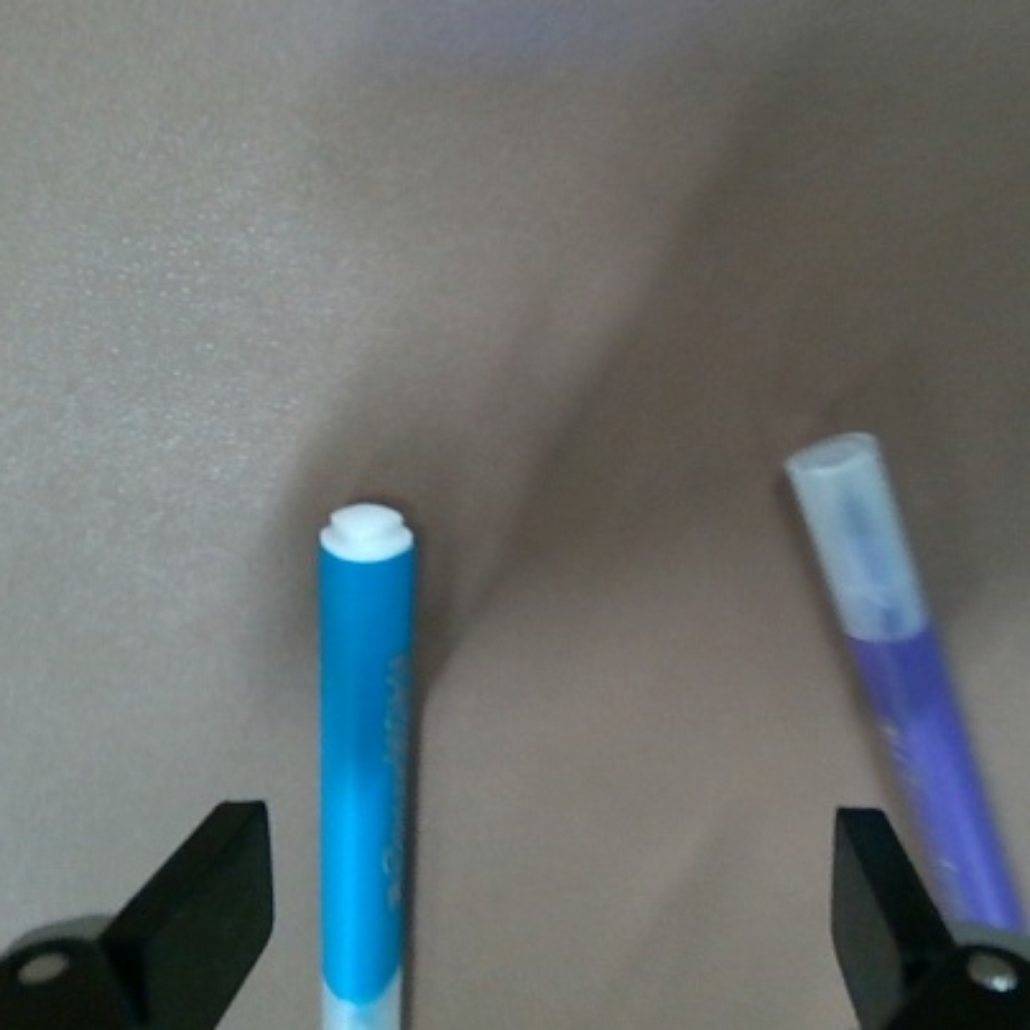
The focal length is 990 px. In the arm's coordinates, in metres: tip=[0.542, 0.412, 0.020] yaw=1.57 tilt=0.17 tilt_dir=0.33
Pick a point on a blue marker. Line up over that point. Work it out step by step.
Blue marker: at (370, 559)
Spot straight below the gripper: (562, 747)
Error right in the picture ≈ -0.031 m
Error up in the picture ≈ 0.043 m
Picture right, in the arm's axes = (cos(yaw), sin(yaw)) = (cos(1.57), sin(1.57)) = (0.001, 1.000)
Picture up, in the arm's axes = (-sin(yaw), cos(yaw)) = (-1.000, 0.001)
Move = error right * picture right + error up * picture up = -0.031 * (0.001, 1.000) + 0.043 * (-1.000, 0.001) = (-0.043, -0.031) m
New position = tip + move = (0.542, 0.412) + (-0.043, -0.031) = (0.499, 0.381) m
Distance to move = sqrt((-0.043)^2 + (-0.031)^2) = 0.053 m
Lined up already (within 0.02 m)? 0.053 >= 0.02, so no
